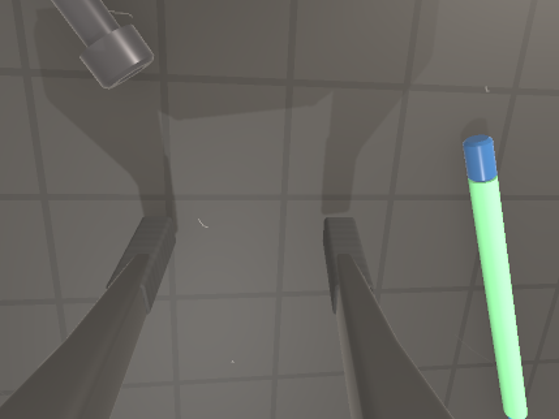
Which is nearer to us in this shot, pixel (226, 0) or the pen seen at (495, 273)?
pixel (226, 0)
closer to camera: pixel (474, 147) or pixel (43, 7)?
pixel (43, 7)
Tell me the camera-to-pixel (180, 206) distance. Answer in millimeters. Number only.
124
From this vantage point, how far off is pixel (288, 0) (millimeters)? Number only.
105
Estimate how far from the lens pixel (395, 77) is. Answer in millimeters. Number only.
116
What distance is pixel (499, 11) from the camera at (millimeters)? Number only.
112
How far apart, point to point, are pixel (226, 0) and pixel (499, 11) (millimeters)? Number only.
80
